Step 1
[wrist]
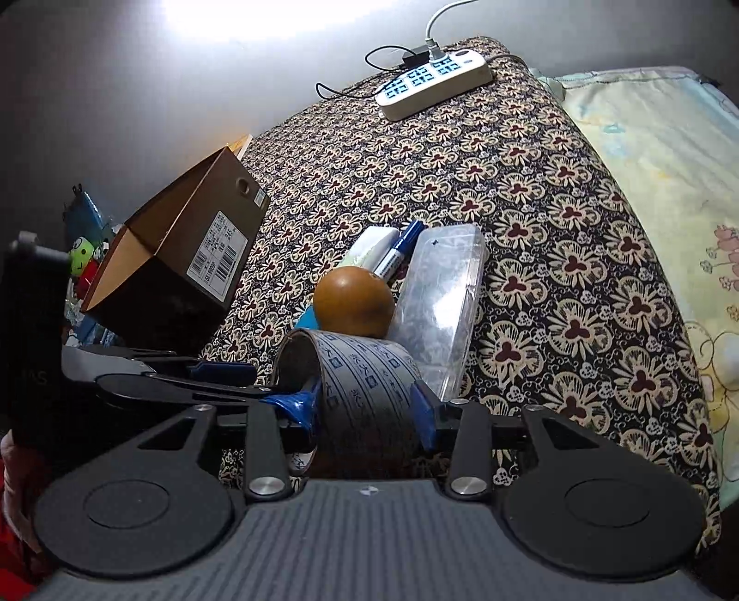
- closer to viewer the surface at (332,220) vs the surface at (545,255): surface at (545,255)
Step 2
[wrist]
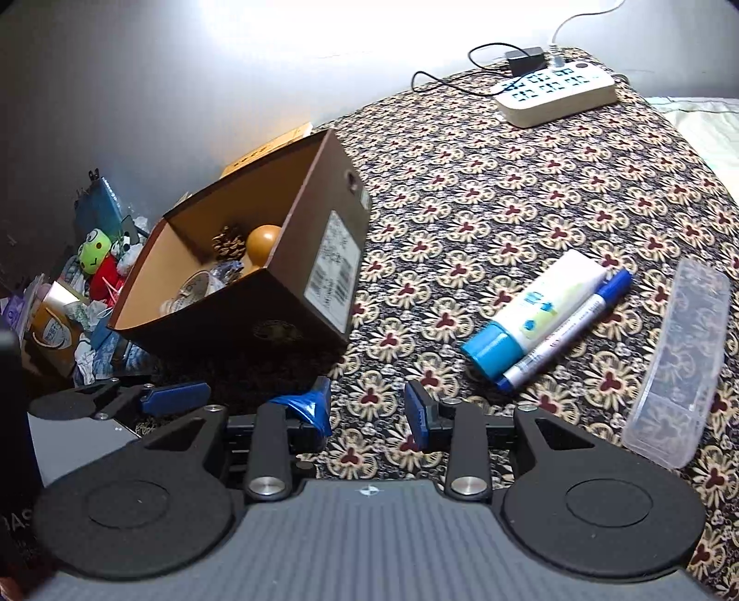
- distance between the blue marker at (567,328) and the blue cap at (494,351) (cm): 6
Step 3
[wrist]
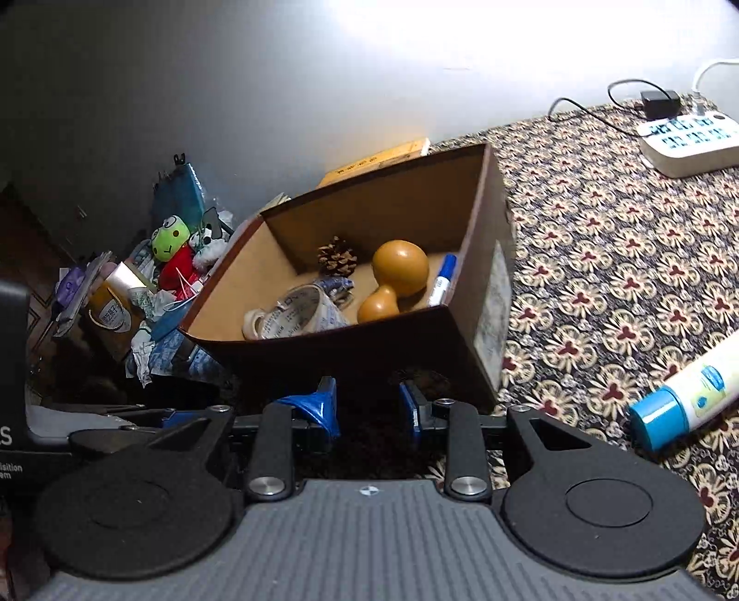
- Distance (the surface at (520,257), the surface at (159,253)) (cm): 89
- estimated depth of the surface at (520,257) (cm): 32
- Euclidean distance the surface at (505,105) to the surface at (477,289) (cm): 49
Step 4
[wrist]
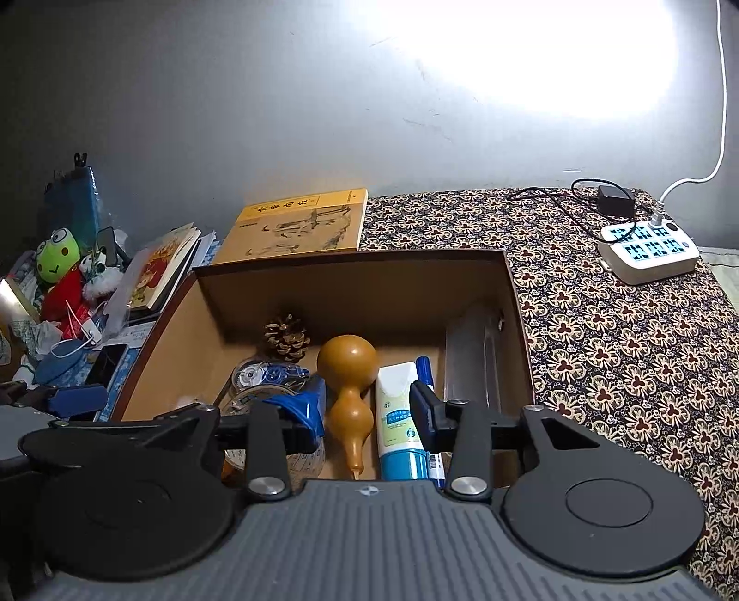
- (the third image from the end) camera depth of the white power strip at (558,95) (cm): 32
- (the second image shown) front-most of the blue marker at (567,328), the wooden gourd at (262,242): blue marker
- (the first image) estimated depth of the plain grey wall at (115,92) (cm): 55
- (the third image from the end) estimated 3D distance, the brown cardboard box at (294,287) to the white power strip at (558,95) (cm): 38
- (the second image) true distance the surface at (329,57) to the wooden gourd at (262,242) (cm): 43
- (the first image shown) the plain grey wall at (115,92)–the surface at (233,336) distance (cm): 77
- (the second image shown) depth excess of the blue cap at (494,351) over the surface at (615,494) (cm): 17
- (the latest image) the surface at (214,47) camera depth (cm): 42
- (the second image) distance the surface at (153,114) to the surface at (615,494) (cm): 93
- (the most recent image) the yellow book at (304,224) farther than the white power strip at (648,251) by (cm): 20
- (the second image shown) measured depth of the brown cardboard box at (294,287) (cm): 25
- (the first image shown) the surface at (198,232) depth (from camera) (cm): 35
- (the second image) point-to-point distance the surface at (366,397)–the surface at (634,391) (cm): 20
